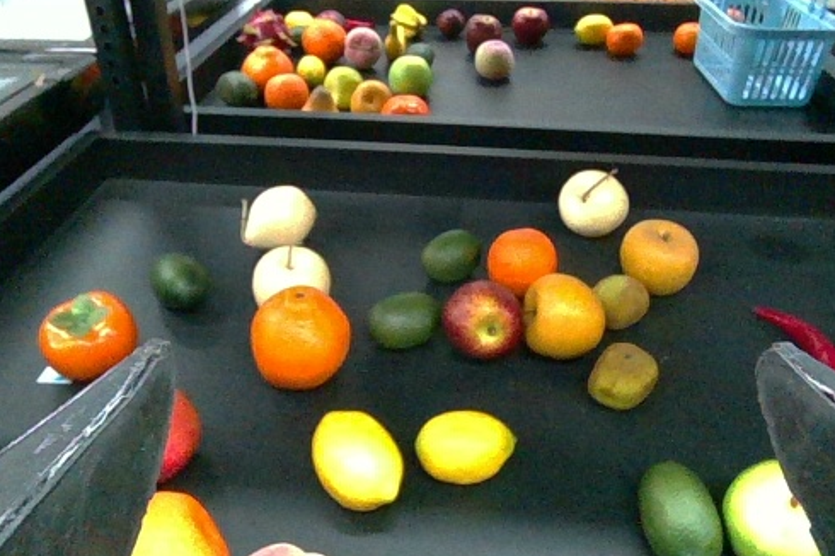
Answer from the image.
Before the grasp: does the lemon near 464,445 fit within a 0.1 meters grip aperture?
yes
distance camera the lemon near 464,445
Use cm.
about 56 centimeters
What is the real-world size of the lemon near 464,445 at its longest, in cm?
about 8 centimeters
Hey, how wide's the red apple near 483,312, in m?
about 0.08 meters
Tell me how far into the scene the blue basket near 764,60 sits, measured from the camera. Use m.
about 1.36 meters
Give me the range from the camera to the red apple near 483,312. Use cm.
about 67 centimeters
